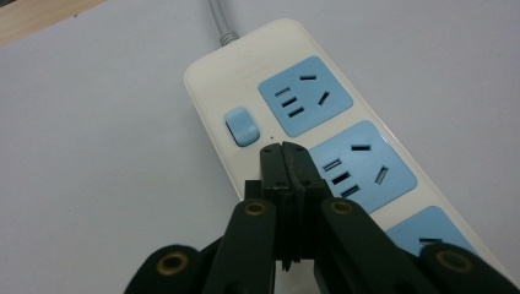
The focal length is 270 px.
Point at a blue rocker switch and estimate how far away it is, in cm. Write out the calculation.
Position in the image: (240, 126)
Endpoints: (230, 133), (253, 121)
Size in pixels = √((253 − 230)² + (133 − 121)²) = 26 px
Actual size ≈ 1.2 cm
Depth = focal length × actual size / size in pixels = 270 × 1.2 / 26 = 12.5 cm
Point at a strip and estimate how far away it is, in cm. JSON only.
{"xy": [233, 79], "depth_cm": 13.5}
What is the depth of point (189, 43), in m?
0.190
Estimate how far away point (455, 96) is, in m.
0.148
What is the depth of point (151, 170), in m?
0.156
